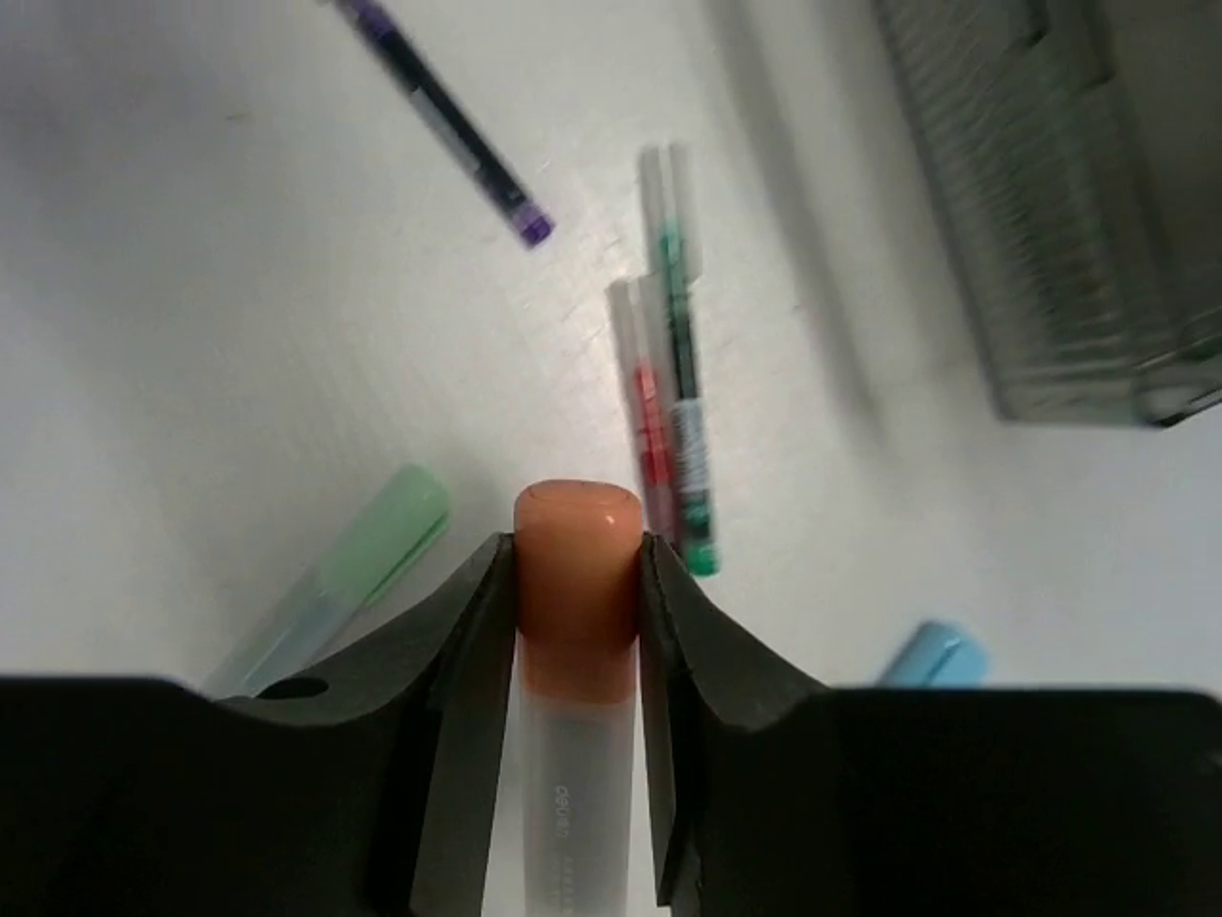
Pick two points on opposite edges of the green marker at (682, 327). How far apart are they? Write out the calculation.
Real size ~ 14.2 cm
Opposite edges: (663, 147), (709, 574)
Size in pixels = sqrt((709 - 663)**2 + (574 - 147)**2) = 429 px
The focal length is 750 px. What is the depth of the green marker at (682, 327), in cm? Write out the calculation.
Distance from the camera = focal length * real size / size in pixels = 750 * 14.2 / 429 = 24.8 cm
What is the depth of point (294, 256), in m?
0.233
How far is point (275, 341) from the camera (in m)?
0.233
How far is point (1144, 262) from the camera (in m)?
0.211
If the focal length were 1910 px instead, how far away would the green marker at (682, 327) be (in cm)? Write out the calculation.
Distance from the camera = focal length * real size / size in pixels = 1910 * 14.2 / 429 = 63.2 cm
